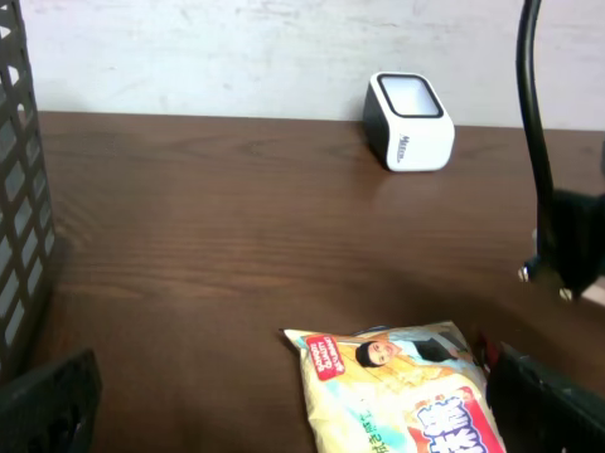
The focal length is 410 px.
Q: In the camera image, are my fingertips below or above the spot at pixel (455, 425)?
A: above
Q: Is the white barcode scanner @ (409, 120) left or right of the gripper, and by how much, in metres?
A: right by 0.14 m
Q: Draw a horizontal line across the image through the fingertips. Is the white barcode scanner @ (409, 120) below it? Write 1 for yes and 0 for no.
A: 0
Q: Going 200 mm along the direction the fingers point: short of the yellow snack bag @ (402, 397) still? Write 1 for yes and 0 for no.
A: 0
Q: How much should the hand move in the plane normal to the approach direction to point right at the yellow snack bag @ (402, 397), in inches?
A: right by 3 in; down by 5 in
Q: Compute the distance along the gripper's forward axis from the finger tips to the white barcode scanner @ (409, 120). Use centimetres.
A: 42 cm
